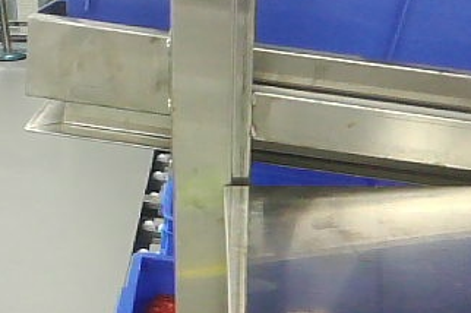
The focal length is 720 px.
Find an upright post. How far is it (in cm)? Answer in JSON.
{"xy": [211, 101], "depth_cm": 51.2}
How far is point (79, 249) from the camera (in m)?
2.25
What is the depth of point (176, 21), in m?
0.53
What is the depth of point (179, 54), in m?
0.52
